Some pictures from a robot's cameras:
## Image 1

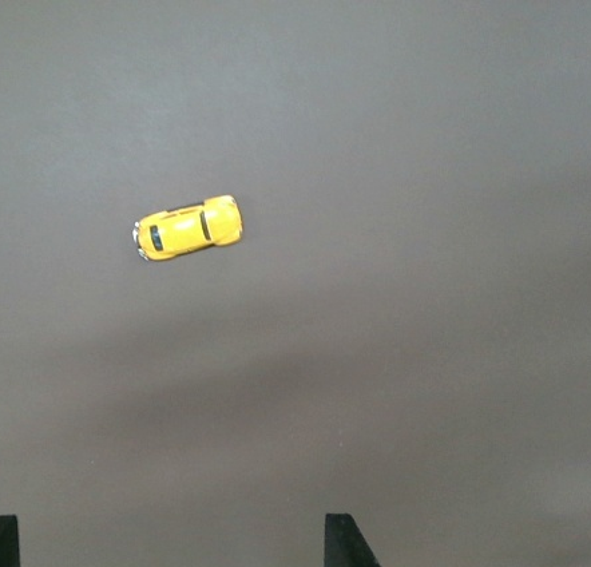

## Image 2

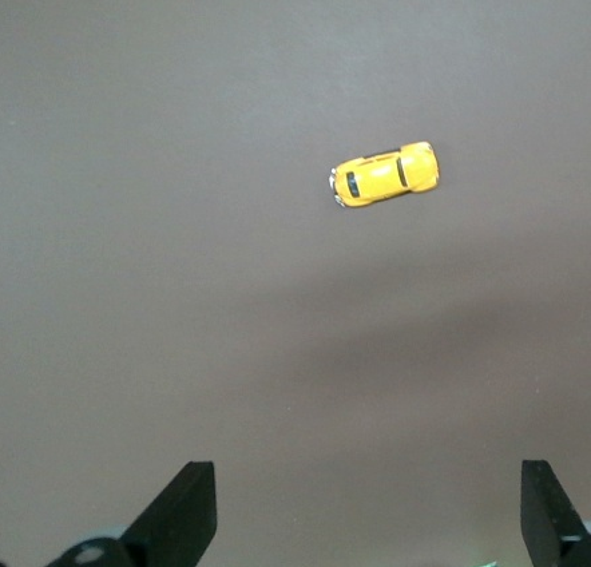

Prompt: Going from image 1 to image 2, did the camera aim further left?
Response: yes

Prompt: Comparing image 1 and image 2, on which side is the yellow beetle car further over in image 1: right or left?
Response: left

